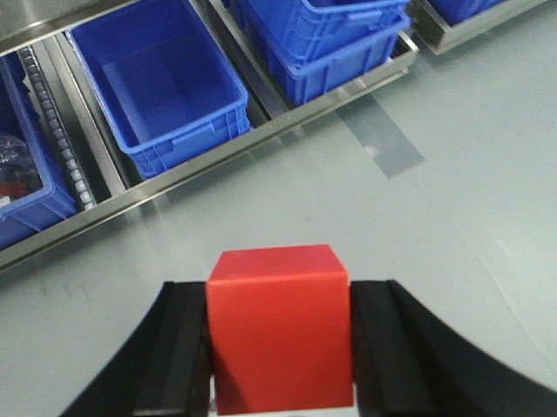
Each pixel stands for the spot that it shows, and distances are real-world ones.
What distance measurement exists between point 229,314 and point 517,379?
64mm

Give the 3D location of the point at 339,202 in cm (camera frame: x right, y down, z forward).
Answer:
(17.7, 2.6, 122.4)

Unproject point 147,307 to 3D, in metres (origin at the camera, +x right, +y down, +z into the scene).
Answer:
(-0.381, 0.333, 1.267)

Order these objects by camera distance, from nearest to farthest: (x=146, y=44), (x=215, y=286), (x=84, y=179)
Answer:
(x=215, y=286), (x=84, y=179), (x=146, y=44)

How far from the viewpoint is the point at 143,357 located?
9.0 cm

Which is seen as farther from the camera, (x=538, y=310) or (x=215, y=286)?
(x=538, y=310)

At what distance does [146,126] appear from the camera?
122.4 cm

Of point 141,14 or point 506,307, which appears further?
point 141,14

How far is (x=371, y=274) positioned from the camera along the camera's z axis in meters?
1.148

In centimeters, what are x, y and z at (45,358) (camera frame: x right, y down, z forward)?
(-61.7, 44.0, 115.6)

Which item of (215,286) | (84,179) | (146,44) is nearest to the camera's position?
(215,286)

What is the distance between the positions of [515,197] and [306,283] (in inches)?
52.16

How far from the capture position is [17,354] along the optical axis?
117.6 cm

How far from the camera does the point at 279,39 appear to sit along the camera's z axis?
117.3 cm

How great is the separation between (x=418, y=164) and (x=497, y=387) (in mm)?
1286

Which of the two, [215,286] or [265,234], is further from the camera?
[265,234]

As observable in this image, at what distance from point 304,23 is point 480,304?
0.838m

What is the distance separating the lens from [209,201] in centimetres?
125.9

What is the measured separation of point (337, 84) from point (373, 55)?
0.125m

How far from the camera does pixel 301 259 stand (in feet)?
0.390

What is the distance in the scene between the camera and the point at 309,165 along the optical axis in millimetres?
1274

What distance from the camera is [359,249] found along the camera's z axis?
1169 mm

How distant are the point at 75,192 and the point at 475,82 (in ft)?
4.104
